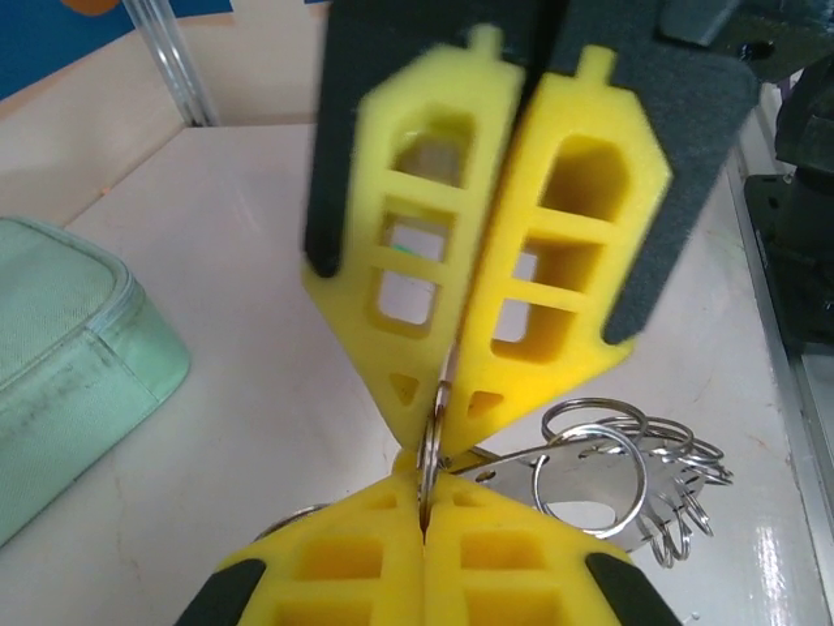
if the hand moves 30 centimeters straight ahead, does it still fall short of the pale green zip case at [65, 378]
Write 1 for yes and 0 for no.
0

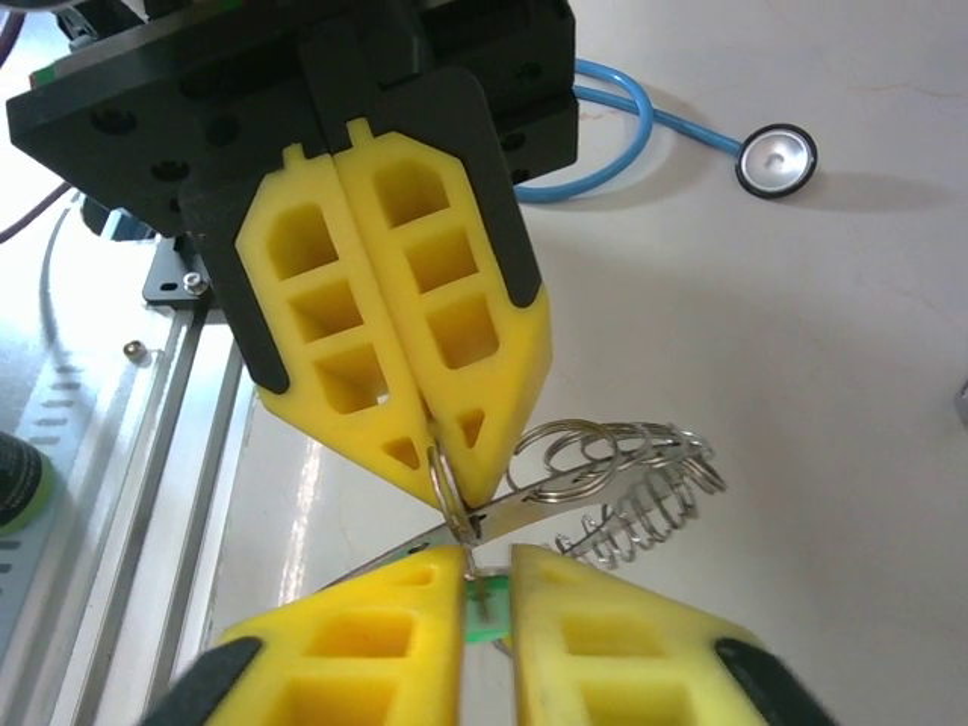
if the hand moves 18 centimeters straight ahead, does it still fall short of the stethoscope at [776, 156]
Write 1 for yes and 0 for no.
1

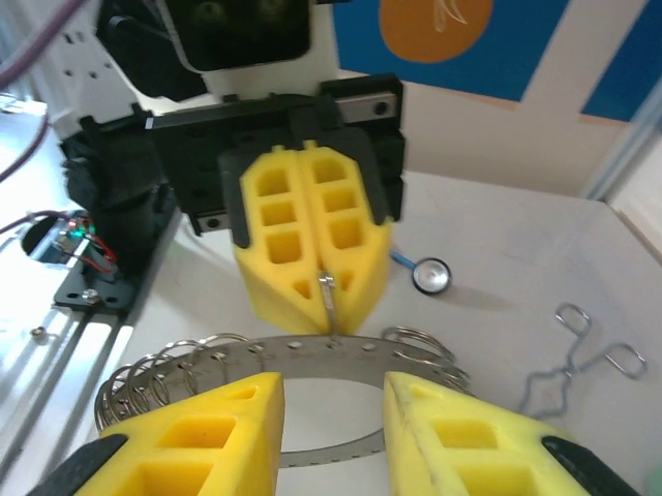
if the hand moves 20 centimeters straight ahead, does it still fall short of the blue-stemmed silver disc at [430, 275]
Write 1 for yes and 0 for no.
1

